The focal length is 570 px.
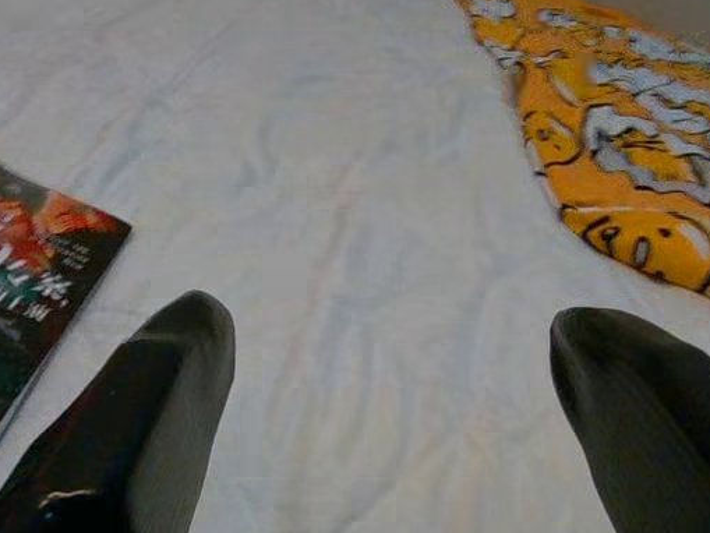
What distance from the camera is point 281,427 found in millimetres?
272

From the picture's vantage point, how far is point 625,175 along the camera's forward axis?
1.845 feet

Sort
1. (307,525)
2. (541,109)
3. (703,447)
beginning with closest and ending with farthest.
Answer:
(703,447) → (307,525) → (541,109)

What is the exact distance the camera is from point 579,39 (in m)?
0.96

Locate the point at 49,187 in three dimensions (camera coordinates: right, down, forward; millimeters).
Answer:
(-202, -52, 372)

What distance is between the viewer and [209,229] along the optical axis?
37.5 centimetres

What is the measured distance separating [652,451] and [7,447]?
10.10 inches

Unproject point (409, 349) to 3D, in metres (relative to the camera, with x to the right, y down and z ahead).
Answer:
(0.032, 0.048, 0.327)

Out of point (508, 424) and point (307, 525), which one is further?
point (508, 424)

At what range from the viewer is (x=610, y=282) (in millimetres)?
421

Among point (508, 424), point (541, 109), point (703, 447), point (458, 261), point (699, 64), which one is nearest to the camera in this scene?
point (703, 447)

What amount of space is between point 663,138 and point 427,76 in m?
0.29

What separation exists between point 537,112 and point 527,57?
0.24 m

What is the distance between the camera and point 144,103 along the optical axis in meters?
0.49

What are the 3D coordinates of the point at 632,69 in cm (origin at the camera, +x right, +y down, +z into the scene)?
(44.3, -31.4, 90.2)

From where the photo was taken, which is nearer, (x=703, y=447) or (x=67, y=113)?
(x=703, y=447)

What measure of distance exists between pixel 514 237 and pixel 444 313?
12.3 centimetres

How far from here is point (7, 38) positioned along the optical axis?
52.9cm

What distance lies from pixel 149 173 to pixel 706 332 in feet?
1.35

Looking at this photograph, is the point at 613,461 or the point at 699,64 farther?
the point at 699,64

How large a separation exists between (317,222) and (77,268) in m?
0.16

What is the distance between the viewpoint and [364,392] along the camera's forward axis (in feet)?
0.97

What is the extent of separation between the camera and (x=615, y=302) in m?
0.40
